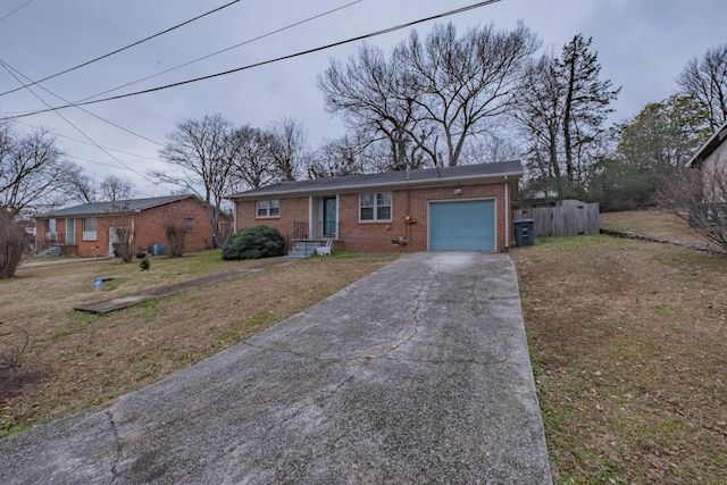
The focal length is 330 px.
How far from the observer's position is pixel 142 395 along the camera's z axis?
9.89ft

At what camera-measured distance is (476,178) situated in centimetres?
1138

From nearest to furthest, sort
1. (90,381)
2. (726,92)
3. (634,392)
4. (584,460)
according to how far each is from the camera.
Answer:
(584,460) → (634,392) → (90,381) → (726,92)

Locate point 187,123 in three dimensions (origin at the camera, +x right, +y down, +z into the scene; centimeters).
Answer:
(-1126, -765, 2112)

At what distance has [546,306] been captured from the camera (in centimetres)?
499

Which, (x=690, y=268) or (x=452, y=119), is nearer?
(x=690, y=268)

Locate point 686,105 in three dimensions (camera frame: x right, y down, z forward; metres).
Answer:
(20.47, -8.70, 20.86)

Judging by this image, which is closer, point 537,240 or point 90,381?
point 90,381

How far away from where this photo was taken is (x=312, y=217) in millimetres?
14352

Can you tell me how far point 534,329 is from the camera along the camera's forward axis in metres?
4.14

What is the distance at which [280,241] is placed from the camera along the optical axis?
14.1m

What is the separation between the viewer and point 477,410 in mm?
2432

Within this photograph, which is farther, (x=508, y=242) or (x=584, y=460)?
(x=508, y=242)

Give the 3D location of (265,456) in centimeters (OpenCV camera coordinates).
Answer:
(-61, 133, 205)

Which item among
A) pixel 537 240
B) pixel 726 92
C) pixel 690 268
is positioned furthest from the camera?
pixel 726 92

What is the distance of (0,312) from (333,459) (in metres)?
7.90

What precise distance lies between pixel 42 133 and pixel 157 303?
28.1 meters

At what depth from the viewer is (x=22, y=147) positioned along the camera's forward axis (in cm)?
2406

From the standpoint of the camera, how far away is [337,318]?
4895 millimetres

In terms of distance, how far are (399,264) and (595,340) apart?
18.7ft

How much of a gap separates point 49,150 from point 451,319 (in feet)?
110

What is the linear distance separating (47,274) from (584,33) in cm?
2924

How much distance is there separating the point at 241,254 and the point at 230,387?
35.6ft
